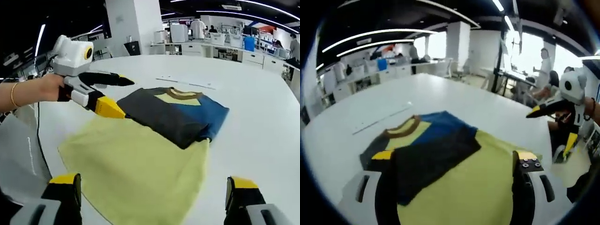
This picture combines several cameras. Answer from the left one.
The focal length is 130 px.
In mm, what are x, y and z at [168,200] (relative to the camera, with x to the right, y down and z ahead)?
(29, 139, 164)

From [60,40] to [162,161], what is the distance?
0.298m

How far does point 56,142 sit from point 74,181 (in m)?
0.344

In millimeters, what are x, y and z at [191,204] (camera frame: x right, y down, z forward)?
(63, 140, 151)

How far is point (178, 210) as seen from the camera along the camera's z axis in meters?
0.147

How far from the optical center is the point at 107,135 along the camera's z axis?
0.318m

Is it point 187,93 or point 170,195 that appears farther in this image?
point 187,93

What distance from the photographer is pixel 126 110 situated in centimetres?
38.7

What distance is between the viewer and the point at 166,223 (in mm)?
133

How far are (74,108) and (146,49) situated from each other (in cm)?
270.3

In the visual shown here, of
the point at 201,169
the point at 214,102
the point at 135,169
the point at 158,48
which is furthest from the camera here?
the point at 158,48

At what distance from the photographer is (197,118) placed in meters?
0.310

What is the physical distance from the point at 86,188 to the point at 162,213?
151 millimetres

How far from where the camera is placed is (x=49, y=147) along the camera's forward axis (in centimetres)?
30.2

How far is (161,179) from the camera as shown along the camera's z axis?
20.0cm

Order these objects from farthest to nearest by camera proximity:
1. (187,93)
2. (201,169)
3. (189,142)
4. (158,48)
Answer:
(158,48), (187,93), (189,142), (201,169)

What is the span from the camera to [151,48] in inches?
111.55

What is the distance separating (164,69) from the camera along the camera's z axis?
715mm

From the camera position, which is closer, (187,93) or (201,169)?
(201,169)

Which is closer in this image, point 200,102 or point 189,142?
point 189,142

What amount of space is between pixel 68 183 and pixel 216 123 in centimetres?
30.6

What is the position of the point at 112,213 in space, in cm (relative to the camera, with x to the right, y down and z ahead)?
(-6.1, 16.3, 15.3)

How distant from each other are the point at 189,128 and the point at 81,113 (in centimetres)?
39.0
